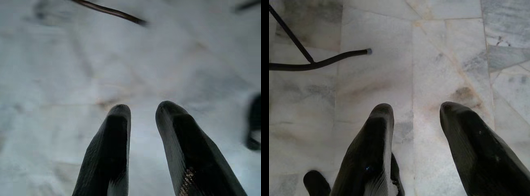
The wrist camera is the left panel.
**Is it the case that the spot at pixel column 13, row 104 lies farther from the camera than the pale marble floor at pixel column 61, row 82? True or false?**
true

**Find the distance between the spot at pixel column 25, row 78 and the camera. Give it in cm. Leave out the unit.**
97.7

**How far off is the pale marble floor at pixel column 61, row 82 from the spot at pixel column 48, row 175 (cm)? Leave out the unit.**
53.3

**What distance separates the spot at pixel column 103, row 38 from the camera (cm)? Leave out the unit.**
80.9

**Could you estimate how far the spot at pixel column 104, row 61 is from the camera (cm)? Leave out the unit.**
81.2

